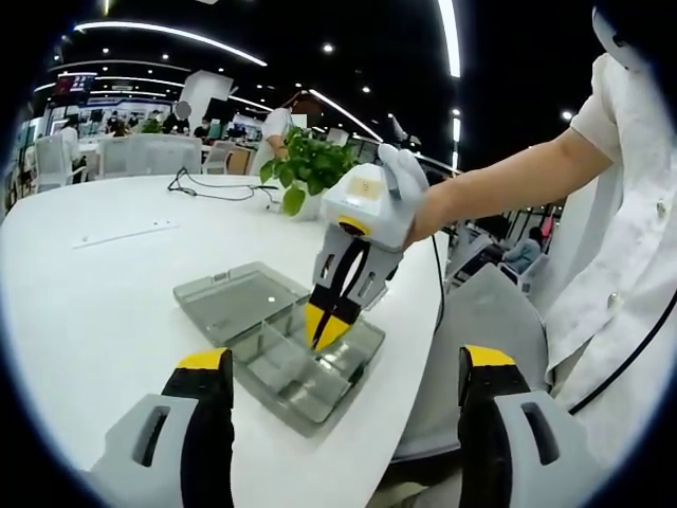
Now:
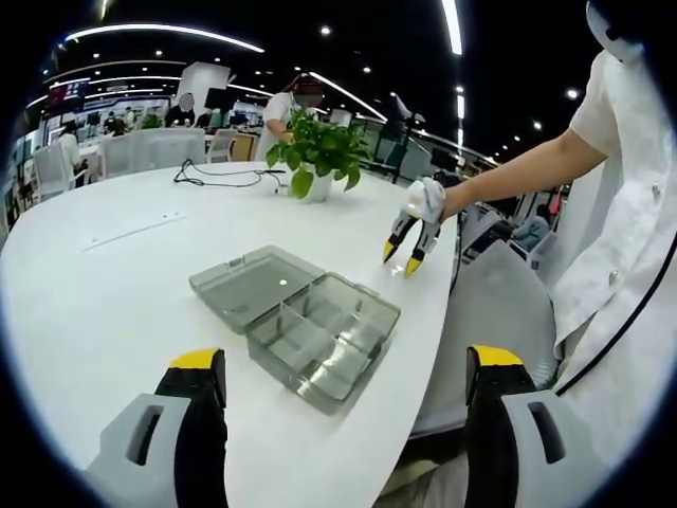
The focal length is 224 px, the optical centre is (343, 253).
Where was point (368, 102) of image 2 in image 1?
[365, 122]
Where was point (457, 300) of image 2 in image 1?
[445, 323]
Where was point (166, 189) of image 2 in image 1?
[160, 197]
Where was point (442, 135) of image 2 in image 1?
[437, 158]
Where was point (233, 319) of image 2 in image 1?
[214, 333]
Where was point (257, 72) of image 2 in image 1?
[259, 86]
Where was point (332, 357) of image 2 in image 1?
[313, 378]
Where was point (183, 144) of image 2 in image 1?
[180, 152]
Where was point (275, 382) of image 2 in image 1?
[253, 400]
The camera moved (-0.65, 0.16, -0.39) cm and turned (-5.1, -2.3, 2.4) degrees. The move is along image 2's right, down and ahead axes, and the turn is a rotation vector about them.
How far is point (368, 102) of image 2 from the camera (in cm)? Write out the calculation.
Same point in image 1: (365, 122)
Lens distortion: too large to triangulate
Estimated depth ≈ 452.0 cm
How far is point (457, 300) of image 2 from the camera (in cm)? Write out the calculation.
Same point in image 1: (445, 323)
Lens distortion: too large to triangulate
Estimated depth ≈ 43.2 cm
